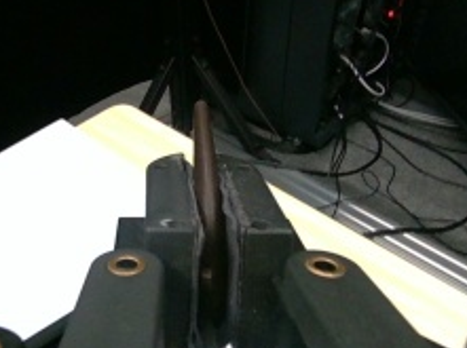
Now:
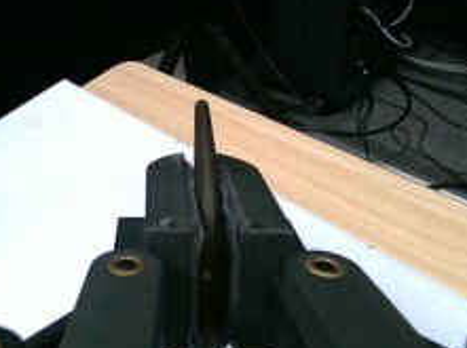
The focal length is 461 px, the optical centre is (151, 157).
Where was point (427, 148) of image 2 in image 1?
[395, 192]
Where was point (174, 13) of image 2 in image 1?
[163, 46]
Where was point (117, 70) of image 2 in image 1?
[110, 113]
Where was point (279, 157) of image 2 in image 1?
hidden
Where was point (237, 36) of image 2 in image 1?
[222, 73]
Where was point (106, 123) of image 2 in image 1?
[99, 165]
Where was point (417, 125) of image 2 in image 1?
[386, 169]
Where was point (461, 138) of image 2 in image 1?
[426, 184]
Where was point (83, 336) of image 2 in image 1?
on the gripper
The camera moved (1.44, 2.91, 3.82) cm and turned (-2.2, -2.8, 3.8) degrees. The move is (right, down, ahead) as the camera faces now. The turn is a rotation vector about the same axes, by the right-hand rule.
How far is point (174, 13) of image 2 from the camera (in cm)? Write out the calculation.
Match in image 1: (163, 46)
Lens distortion: small
With the camera's turn undone = (163, 46) rotated by (2.2, 2.8, -3.8) degrees = (178, 26)
Parallax in y = 26 − 13 = 13 px
Pixels from centre = 26 − 157 = -131 px
Depth = (focal length × move down − pixels from centre × move ahead) ÷ parallax = (461 × 2.91 − (-131) × 3.82) ÷ 13 = (1341.51 − (-500.42)) ÷ 13 = 1841.93 ÷ 13 = 141.7 cm
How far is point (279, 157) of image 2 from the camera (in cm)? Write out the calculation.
Match in image 1: hidden, so can't triangulate
Depth ≈ 44.6 cm
